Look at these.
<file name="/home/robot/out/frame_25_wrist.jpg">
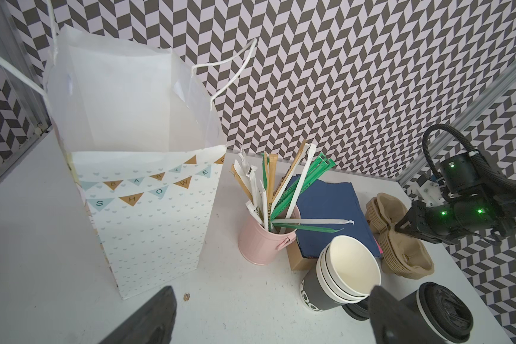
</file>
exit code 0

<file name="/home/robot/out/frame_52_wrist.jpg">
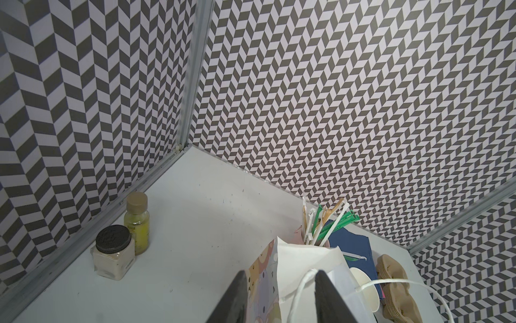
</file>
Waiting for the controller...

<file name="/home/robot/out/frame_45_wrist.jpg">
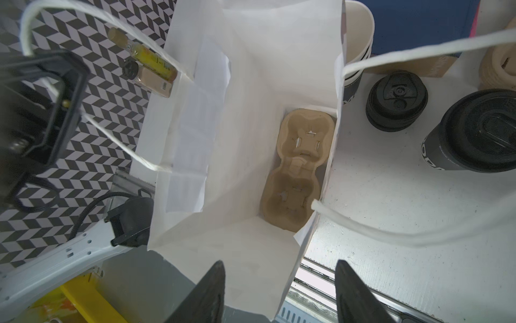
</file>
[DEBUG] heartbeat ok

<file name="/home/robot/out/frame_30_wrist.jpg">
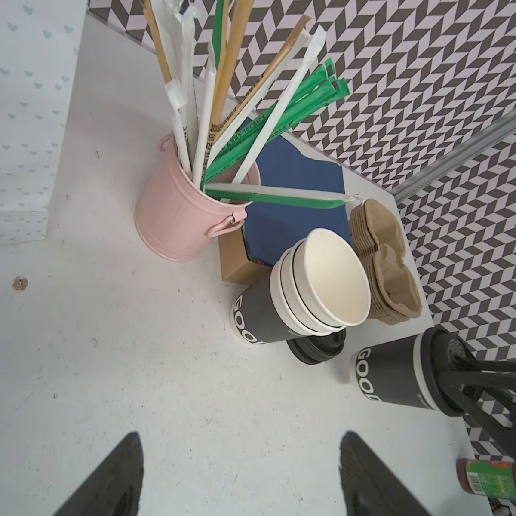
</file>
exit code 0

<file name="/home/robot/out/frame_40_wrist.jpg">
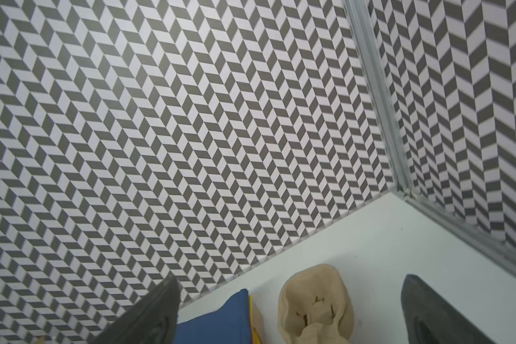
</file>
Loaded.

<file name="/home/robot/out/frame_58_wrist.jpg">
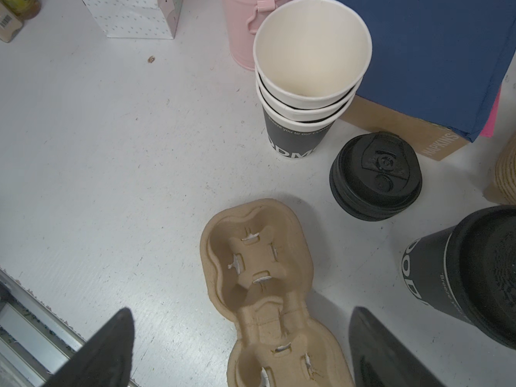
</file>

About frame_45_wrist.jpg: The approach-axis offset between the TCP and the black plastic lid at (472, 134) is 0.133 m.
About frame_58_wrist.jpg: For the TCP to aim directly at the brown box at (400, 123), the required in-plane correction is 0.184 m to the right and 0.010 m up.
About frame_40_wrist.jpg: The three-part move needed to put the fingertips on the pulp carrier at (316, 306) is 0.057 m to the right, 0.256 m down and 0.148 m forward.
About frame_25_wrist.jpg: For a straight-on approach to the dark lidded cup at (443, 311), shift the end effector 0.306 m to the right and 0.254 m down.
